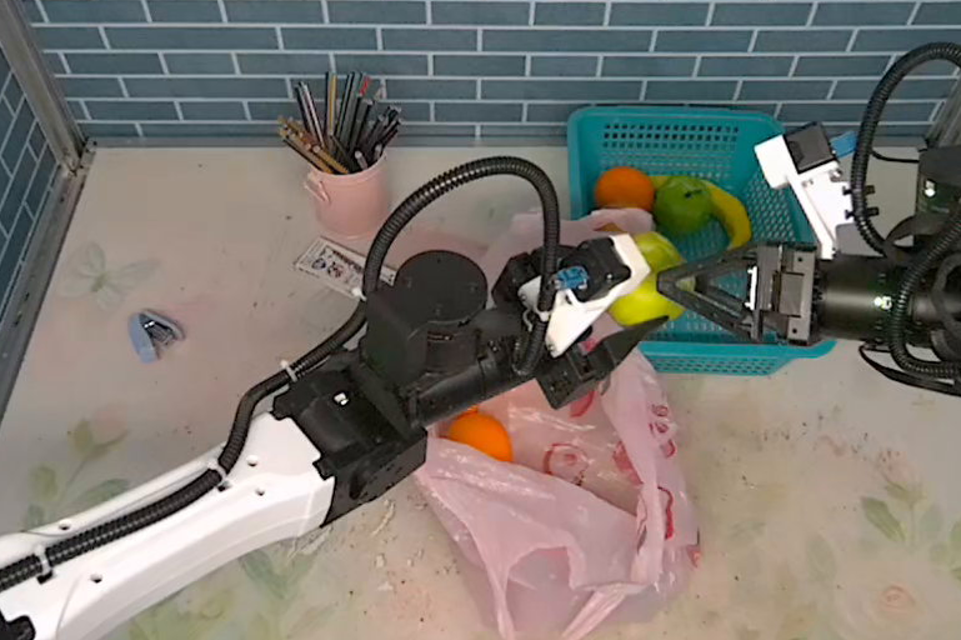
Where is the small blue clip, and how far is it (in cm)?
(150, 331), 102.2 cm
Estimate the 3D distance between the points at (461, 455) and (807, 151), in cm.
38.2
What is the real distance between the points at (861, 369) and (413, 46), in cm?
64.8
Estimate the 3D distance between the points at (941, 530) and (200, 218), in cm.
89.9
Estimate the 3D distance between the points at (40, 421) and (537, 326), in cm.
63.1
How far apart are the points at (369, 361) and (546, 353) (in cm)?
12.4
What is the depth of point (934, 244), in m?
0.541
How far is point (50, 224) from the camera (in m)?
1.206
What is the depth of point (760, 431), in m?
0.968
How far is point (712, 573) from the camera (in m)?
0.875
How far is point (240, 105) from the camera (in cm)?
123.1
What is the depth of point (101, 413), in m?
0.981
